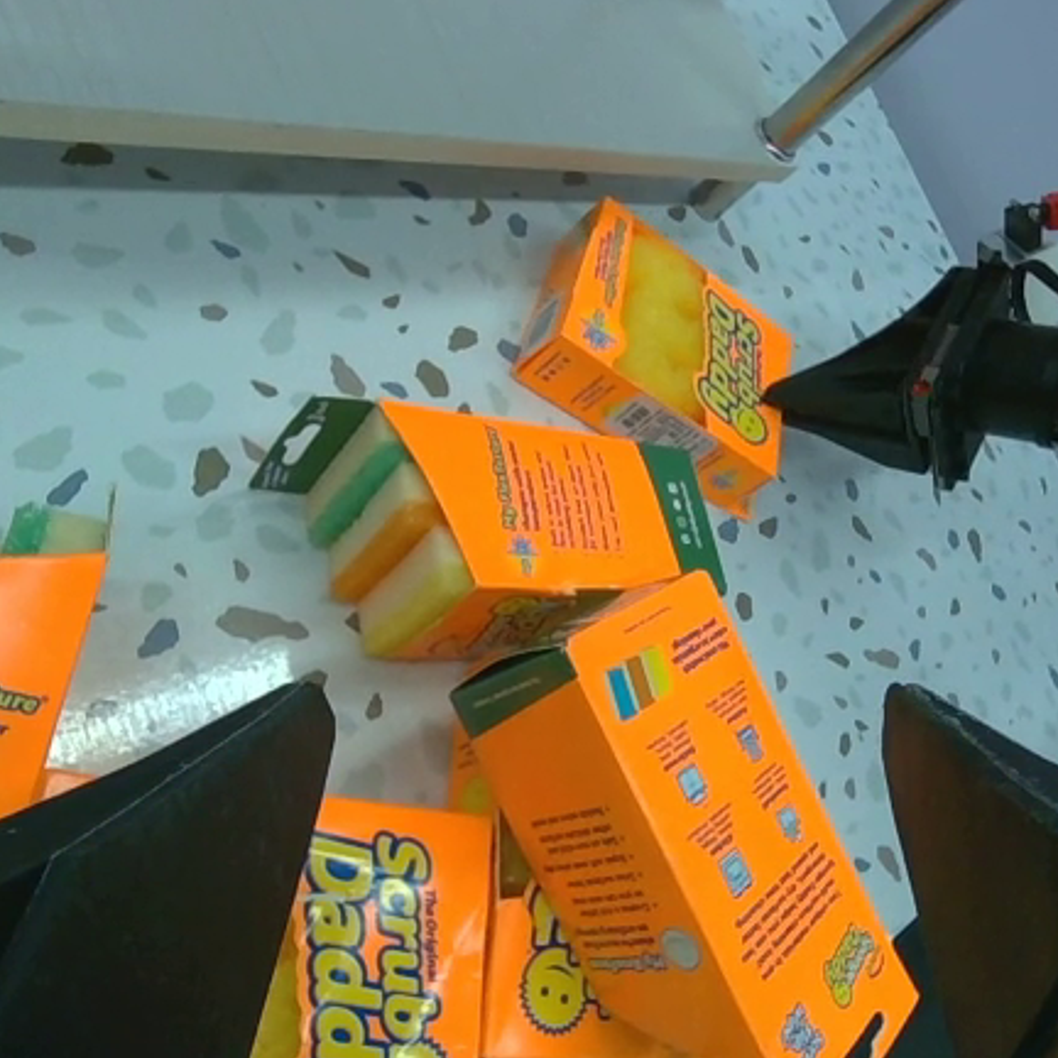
the shelved sponge pack @ [478, 532] grip opening (cm): 9
the shelved sponge pack @ [478, 532] distance to camera (cm): 31
the shelved sponge pack @ [478, 532] longest dimension (cm): 16
